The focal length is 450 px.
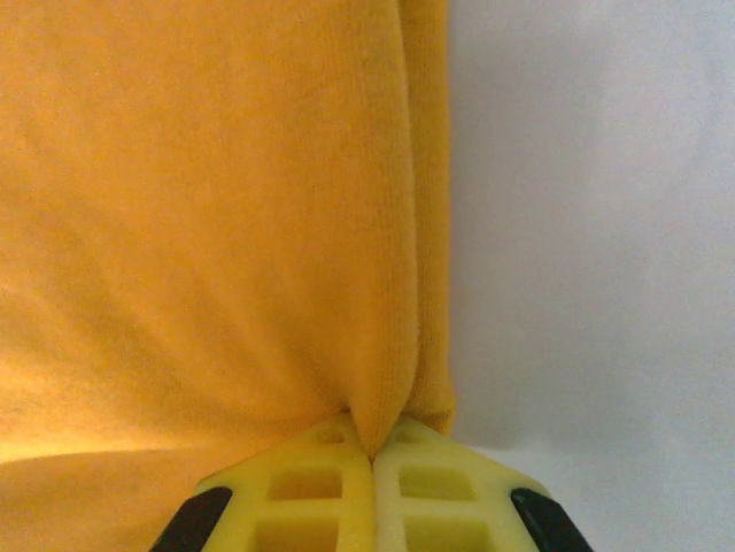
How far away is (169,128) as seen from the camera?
87 millimetres

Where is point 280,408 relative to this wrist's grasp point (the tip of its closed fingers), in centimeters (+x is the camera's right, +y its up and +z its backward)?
(-2.0, 0.5, -0.3)

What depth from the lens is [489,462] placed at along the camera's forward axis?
71mm

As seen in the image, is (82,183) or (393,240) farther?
(82,183)

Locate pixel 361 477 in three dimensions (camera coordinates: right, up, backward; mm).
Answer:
(-1, -30, -67)

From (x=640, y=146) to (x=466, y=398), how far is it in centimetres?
5.4

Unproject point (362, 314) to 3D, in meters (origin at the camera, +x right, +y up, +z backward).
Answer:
(-0.001, -0.007, -0.080)

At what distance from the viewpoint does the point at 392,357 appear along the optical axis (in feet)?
0.254

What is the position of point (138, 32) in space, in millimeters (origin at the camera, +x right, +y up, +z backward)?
(-42, 45, -83)

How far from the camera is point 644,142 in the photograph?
67mm

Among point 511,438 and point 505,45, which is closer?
point 505,45

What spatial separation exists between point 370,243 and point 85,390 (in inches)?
3.15

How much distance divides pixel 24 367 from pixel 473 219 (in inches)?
4.26

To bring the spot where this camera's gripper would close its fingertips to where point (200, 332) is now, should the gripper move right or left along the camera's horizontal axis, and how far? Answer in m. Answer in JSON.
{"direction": "left", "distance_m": 0.037}

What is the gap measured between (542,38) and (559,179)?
0.021m

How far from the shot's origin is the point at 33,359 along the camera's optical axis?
0.105 meters

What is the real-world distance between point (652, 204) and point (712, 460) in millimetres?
48

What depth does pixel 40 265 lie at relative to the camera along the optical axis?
0.101 meters

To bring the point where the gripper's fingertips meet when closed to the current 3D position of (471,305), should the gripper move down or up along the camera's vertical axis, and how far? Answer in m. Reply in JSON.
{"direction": "up", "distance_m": 0.028}

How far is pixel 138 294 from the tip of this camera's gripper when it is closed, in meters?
0.060

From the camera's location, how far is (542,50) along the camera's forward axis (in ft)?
0.219

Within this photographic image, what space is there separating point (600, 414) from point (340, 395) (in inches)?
1.92

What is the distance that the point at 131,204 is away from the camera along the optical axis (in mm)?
95

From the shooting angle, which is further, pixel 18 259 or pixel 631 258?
pixel 18 259

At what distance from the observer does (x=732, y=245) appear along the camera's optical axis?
0.068 metres
